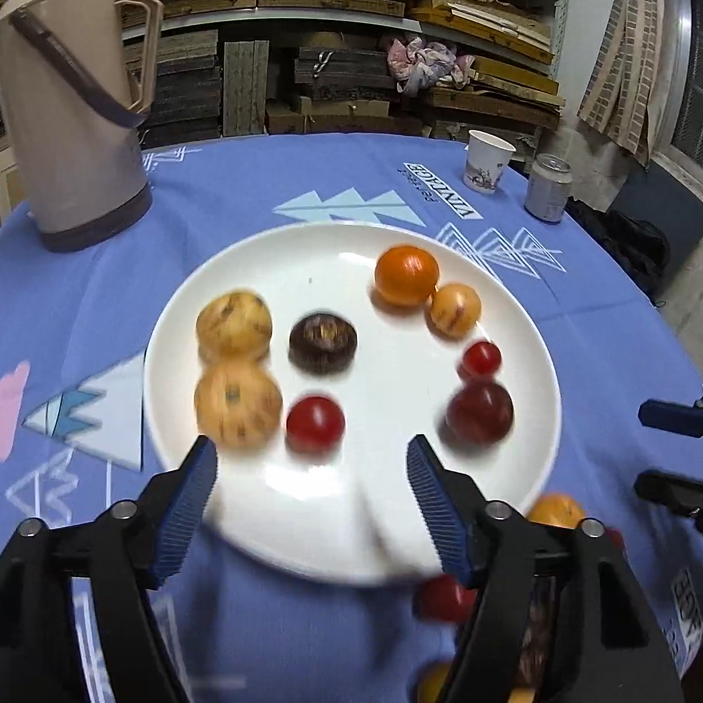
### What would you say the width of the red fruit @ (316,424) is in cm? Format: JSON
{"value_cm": 2.9}

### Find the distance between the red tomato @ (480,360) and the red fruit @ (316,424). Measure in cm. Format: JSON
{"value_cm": 11.5}

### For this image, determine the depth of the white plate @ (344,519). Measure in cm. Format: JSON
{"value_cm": 16.3}

